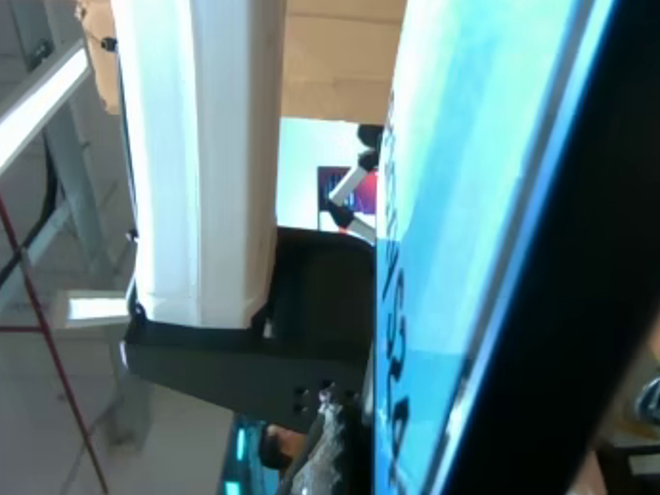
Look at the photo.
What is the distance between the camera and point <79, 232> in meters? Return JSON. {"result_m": 4.83}
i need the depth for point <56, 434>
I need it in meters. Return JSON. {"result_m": 5.01}
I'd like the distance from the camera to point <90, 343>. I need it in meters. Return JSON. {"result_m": 5.02}
